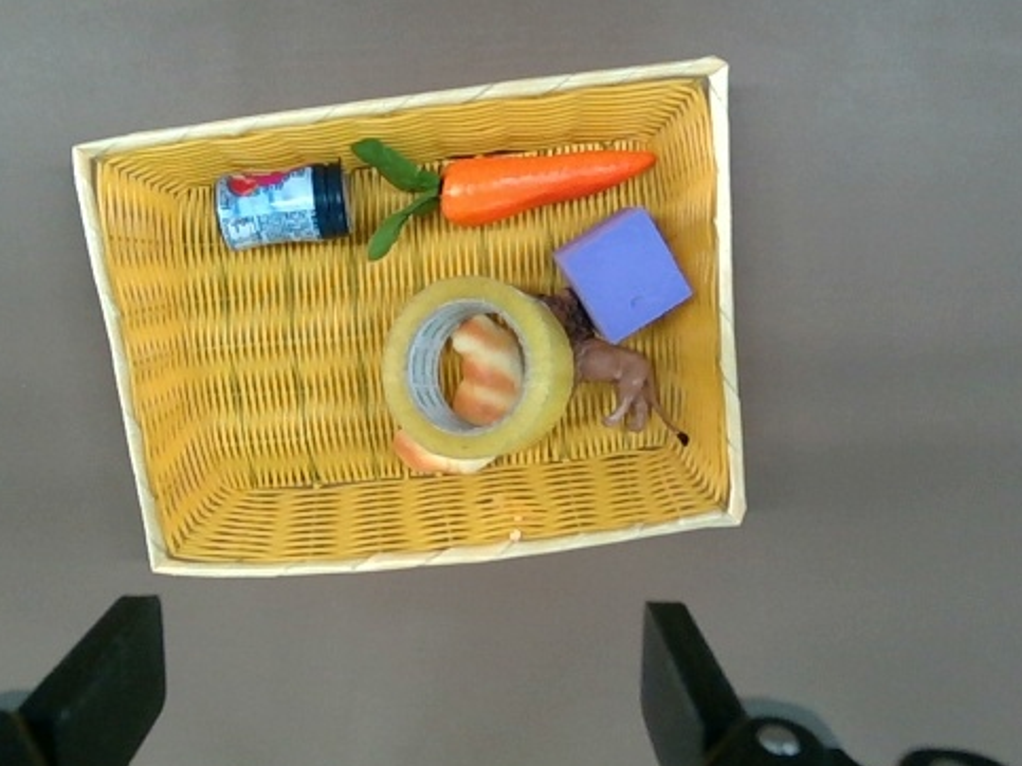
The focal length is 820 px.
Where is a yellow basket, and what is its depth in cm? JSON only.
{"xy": [121, 341], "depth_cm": 50.9}
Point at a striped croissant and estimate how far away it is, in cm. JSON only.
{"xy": [489, 371], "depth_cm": 53.5}
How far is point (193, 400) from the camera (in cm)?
56.9
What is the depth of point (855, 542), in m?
0.59
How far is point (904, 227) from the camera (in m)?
0.55
